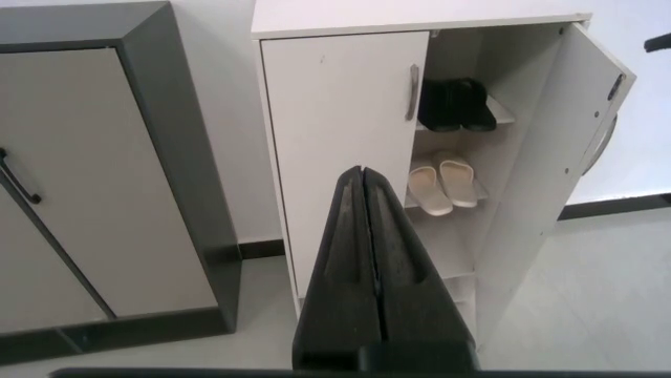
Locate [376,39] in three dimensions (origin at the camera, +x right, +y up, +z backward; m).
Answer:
(0.058, 0.210, -0.475)

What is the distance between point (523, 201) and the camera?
673 millimetres

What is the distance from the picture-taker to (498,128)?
2.367 feet

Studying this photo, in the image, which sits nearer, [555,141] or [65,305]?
[555,141]

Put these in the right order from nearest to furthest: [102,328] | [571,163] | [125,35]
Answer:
[125,35] < [571,163] < [102,328]

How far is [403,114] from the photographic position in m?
0.561

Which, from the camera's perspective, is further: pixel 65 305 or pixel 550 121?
pixel 65 305

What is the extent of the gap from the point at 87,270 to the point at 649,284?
1454mm

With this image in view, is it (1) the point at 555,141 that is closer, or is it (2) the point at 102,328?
(1) the point at 555,141

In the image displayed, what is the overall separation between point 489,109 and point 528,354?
0.641 m

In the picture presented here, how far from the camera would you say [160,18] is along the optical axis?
1.900 ft

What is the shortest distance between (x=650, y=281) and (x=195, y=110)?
1328 millimetres

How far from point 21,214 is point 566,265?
1.334m

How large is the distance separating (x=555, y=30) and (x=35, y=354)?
132.6cm

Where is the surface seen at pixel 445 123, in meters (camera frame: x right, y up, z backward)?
(0.206, 0.130, -0.649)

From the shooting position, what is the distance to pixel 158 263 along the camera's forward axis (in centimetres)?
69.3

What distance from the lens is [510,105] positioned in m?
0.681

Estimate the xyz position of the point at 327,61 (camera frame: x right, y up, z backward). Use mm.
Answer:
(-10, 183, -483)

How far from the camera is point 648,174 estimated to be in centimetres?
120.1

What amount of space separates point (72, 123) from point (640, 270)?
144.7 centimetres

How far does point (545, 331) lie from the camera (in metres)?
0.924

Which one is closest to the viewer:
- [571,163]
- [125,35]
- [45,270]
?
[125,35]

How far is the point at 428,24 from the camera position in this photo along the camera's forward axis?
473 millimetres
